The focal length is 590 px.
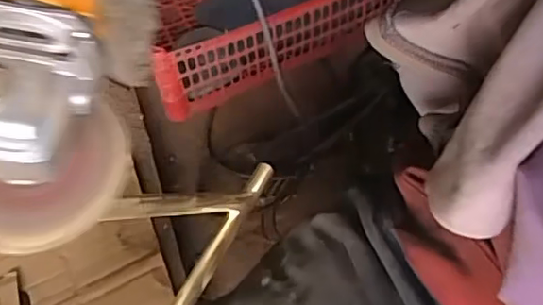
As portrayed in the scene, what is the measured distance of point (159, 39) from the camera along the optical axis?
97.8 centimetres

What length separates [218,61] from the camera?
86.1 cm

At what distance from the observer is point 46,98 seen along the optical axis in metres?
0.276

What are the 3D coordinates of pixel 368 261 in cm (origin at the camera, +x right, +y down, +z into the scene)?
(7.0, 7.8, 46.1)

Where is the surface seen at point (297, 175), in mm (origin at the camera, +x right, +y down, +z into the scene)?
(34, 28, 844)

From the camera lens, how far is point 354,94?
0.894 meters

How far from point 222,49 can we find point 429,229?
0.491m

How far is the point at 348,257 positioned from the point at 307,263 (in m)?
0.032

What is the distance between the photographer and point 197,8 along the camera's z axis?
1019mm

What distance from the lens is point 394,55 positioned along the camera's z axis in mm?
289

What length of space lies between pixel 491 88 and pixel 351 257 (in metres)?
0.268

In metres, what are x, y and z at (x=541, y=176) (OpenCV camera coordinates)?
(0.089, 0.007, 0.208)

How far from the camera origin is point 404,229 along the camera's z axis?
17.25 inches

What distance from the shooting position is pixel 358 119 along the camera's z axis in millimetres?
881

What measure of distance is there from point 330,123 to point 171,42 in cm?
31.0

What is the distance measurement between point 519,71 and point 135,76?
0.181 m

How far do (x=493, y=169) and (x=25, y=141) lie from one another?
200 mm

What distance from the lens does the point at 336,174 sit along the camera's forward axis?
843 millimetres
